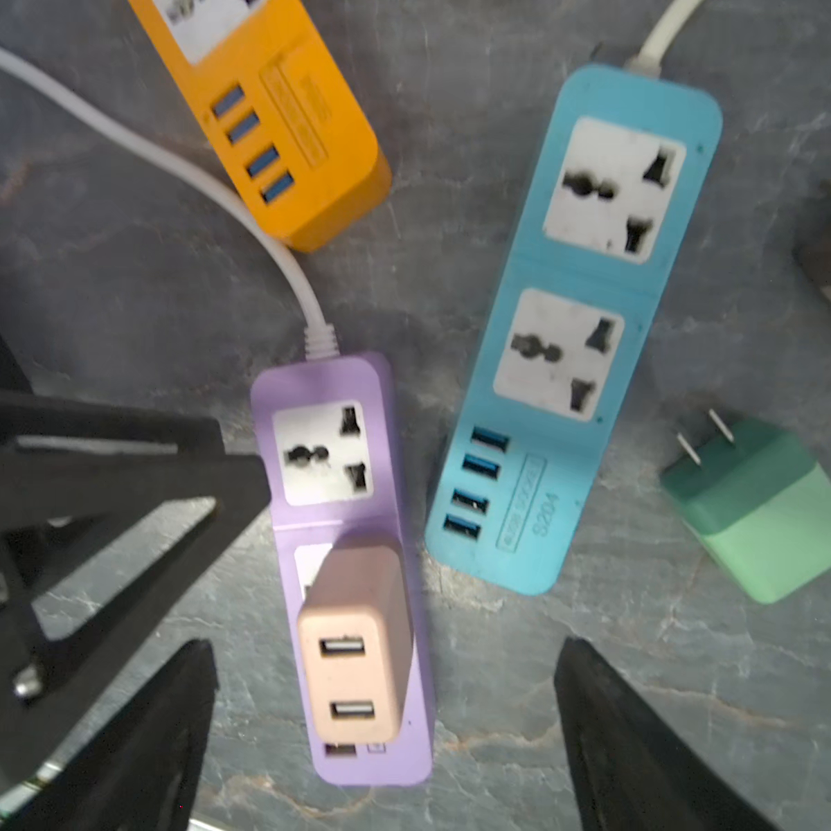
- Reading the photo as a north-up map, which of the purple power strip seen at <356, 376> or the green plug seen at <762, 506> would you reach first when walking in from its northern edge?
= the purple power strip
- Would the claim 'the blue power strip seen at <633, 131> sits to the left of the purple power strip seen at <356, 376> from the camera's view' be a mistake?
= yes
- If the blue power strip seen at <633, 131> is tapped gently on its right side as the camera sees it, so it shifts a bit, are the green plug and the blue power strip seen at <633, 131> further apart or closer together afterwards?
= further apart
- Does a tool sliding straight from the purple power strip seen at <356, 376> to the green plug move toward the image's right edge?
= yes
